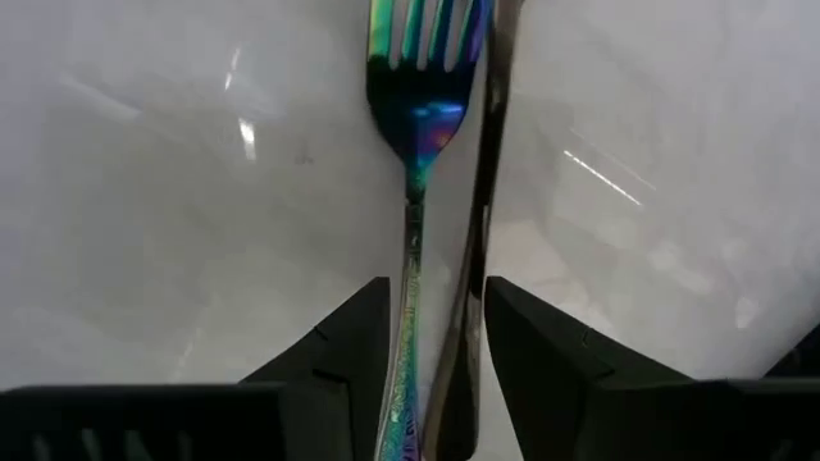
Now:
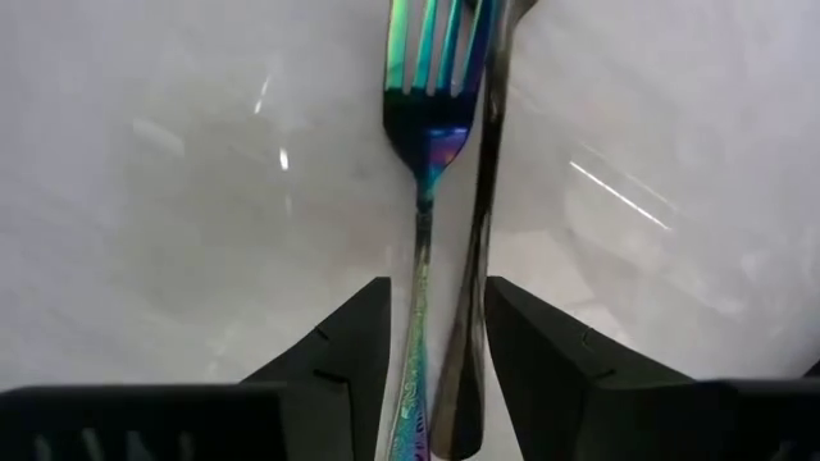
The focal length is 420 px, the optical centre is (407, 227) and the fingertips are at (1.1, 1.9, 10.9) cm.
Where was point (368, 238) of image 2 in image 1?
[350, 233]
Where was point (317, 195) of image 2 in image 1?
[291, 185]
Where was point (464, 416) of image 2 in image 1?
[454, 418]
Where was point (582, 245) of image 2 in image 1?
[567, 230]
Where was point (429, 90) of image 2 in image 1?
[420, 63]
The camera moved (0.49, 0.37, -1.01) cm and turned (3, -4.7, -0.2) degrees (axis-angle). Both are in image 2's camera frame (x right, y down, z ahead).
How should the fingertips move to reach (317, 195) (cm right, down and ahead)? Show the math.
Same point in image 1: (291, 185)
Lens distortion: small
Corrected for the turn = (291, 185) rotated by (-3, 4.7, 0.2) degrees = (328, 207)
Disparity in y = 207 - 195 = 12 px
Pixels from centre = 207 - 227 = -20 px
Depth = (focal length * move down - pixels from centre * move ahead) / disparity = (420 * 0.37 - (-20) * (-1.01)) / 12 = (155.4 - 20.2) / 12 = 135.2 / 12 = 11.3 cm
Right of the camera = (x - centre x) * depth / focal length = (317 - 407) * 11.3 / 420 = -2.4 cm
Down from the camera = (y - centre y) * depth / focal length = (195 - 227) * 11.3 / 420 = -0.9 cm
From the fingertips = (right, down, depth) - fingertips = (-2.4, -0.9, 11.3) - (1.1, 1.9, 10.9) = (-3.5, -2.8, 0.4) cm
Between the fingers? no
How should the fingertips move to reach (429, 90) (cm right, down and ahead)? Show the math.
Same point in image 1: (420, 63)
Lens distortion: small
Corrected for the turn = (420, 63) rotated by (-3, 4.7, 0.2) degrees = (455, 87)
Disparity in x = 455 - 429 = 26 px
Pixels from centre = 455 - 407 = 48 px
Depth = (focal length * move right - pixels from centre * move ahead) / disparity = (420 * 0.49 - 48 * (-1.01)) / 26 = (205.8 - (-48.48)) / 26 = 254.28 / 26 = 9.8 cm
Right of the camera = (x - centre x) * depth / focal length = (429 - 407) * 9.8 / 420 = 0.5 cm
Down from the camera = (y - centre y) * depth / focal length = (90 - 227) * 9.8 / 420 = -3.2 cm
From the fingertips = (right, down, depth) - fingertips = (0.5, -3.2, 9.8) - (1.1, 1.9, 10.9) = (-0.6, -5.1, -1.1) cm
Between the fingers? no
